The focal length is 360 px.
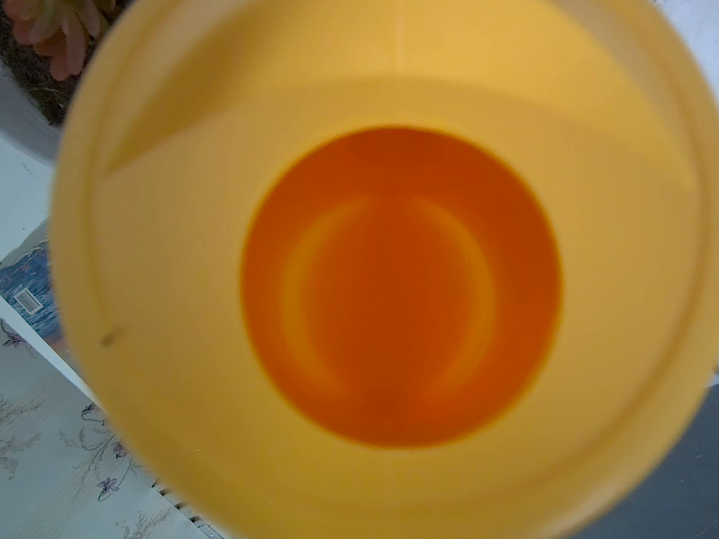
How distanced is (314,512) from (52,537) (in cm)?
55.5

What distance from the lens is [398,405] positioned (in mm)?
92

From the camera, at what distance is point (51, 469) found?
0.454 metres

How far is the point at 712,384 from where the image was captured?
27.5 cm

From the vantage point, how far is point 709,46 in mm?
189

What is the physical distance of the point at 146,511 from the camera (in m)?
0.505

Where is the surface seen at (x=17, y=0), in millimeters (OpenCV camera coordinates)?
(-142, -105, 157)

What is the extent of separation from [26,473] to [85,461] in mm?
55

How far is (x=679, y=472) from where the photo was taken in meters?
0.319

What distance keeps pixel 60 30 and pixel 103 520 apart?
20.58 inches

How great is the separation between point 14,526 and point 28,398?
0.125m

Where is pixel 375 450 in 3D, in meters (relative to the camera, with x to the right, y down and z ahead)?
(0.005, 0.042, 0.090)

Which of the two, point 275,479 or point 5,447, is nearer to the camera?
point 275,479

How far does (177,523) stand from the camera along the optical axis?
52.7 cm

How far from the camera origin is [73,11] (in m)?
0.160

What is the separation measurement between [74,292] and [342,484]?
57 mm

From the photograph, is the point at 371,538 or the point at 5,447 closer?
the point at 371,538

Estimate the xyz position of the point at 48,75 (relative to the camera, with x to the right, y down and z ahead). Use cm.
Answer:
(-15.4, -9.1, 18.8)

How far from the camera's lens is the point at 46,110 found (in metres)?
0.196
